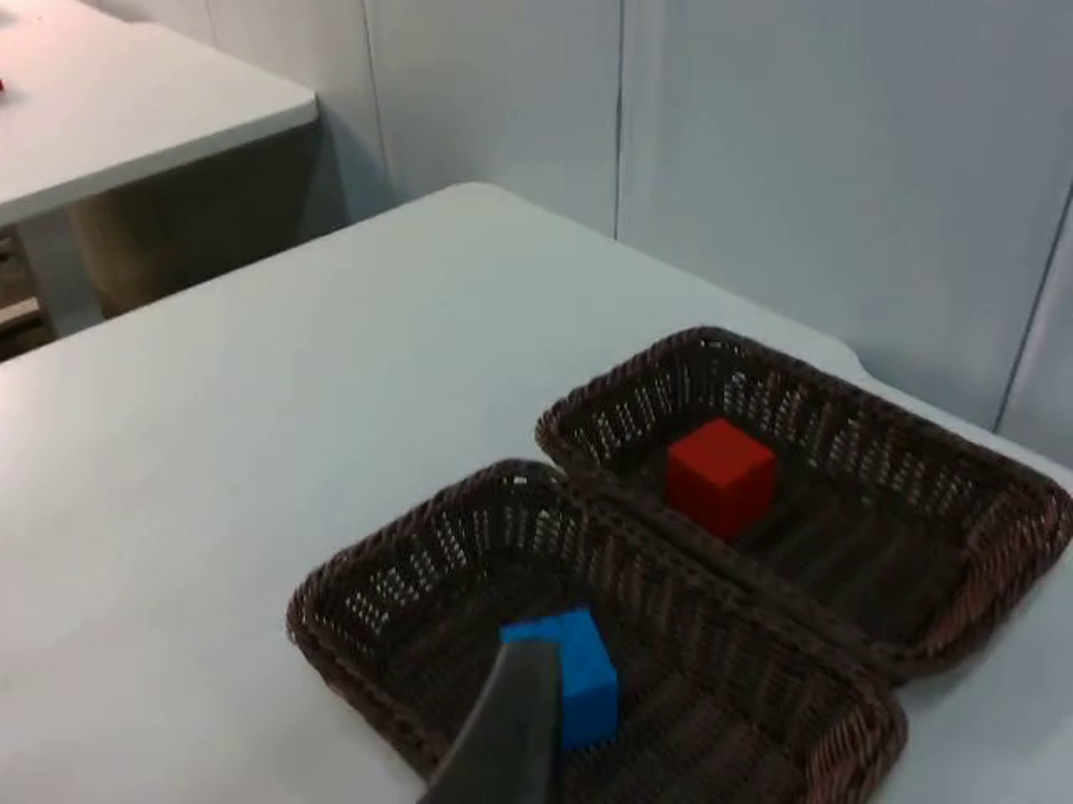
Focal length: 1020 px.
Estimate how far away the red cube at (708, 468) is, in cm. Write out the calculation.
Physical size ≈ 7.5 cm
Edges: (673, 445), (767, 509)
Size in pixels = sqrt((767 - 673)^2 + (509 - 445)^2) = 114 px
Depth = focal length * physical size / size in pixels = 1020 * 7.5 / 114 = 67.1 cm
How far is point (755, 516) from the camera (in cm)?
65.6
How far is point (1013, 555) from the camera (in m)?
0.586
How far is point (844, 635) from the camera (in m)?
0.521
